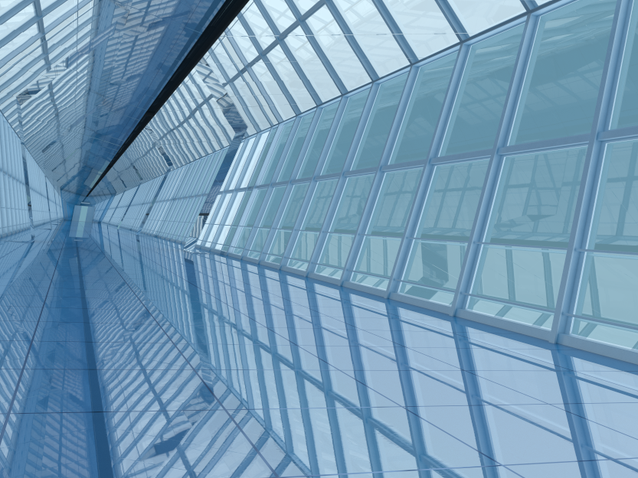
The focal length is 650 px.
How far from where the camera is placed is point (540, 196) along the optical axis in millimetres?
43024

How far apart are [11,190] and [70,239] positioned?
520 cm

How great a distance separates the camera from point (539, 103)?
43.9m

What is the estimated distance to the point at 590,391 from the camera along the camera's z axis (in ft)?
16.3

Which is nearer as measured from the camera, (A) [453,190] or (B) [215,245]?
(B) [215,245]

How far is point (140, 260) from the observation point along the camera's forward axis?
16087mm

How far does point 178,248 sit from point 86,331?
1920 centimetres

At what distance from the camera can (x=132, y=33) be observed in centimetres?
1010

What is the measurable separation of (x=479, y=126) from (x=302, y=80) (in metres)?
28.9

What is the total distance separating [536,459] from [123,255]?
1530cm

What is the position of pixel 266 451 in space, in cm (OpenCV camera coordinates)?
(-21, 85, 318)

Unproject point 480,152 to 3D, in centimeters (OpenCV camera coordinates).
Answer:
(243, -124, 981)

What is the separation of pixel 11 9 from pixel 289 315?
23.7 ft

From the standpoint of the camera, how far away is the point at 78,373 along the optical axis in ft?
14.3

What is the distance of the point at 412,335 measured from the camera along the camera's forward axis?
7.07 m

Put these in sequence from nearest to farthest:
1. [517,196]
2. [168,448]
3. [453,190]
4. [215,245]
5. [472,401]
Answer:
1. [168,448]
2. [472,401]
3. [215,245]
4. [453,190]
5. [517,196]

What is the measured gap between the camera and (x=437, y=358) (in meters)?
5.83

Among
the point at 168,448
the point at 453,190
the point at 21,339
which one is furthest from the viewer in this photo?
the point at 453,190

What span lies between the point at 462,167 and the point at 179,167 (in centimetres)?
1726

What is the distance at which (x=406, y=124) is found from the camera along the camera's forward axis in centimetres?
3738

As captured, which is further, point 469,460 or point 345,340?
point 345,340

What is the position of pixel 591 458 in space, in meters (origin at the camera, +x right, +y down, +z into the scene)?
(1.26, 0.96, 3.43)
